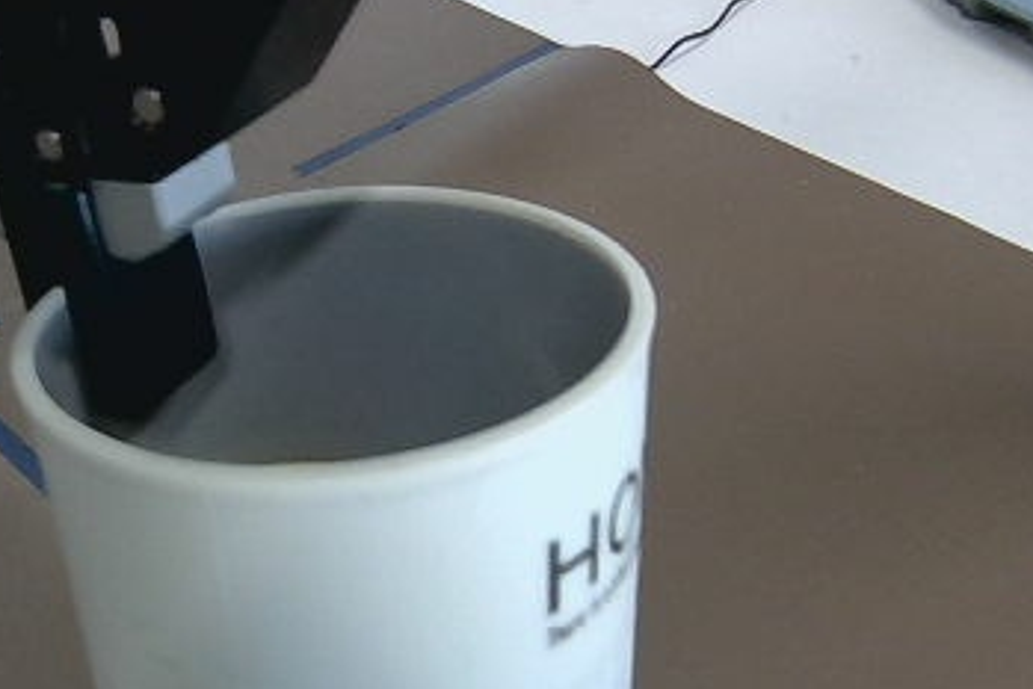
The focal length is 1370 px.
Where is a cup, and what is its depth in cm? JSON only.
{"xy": [350, 566], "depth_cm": 18.4}
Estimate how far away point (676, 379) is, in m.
0.551
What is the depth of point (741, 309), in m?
0.586
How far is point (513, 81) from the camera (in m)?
0.740
